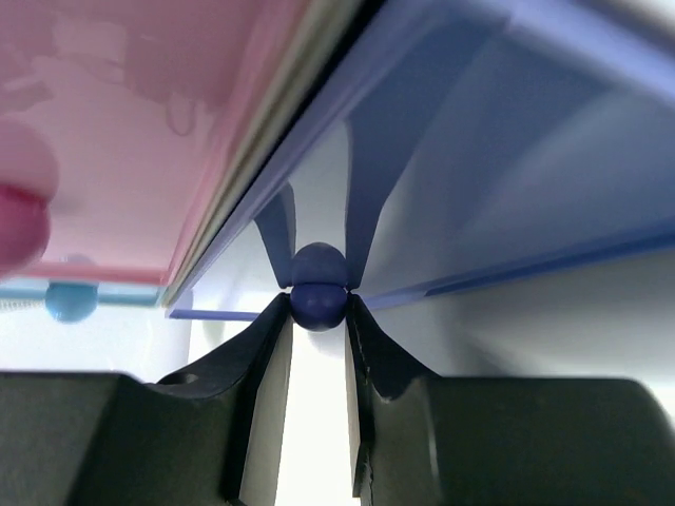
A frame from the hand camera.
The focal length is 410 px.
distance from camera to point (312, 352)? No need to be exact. 23 cm or so.
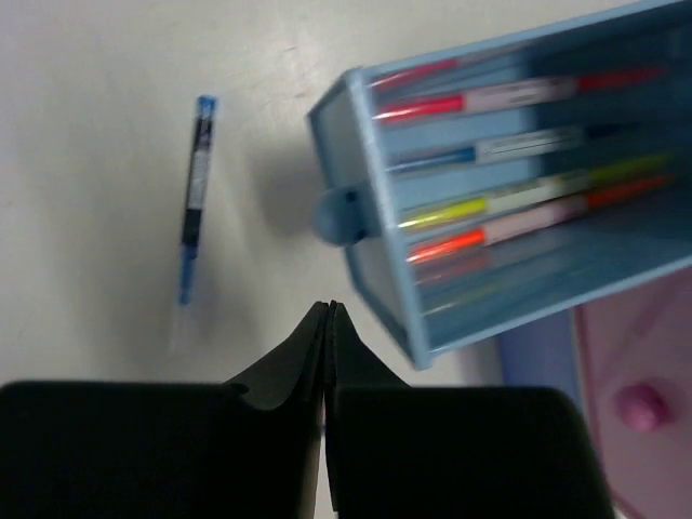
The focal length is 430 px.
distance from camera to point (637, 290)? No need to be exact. 16 cm or so.
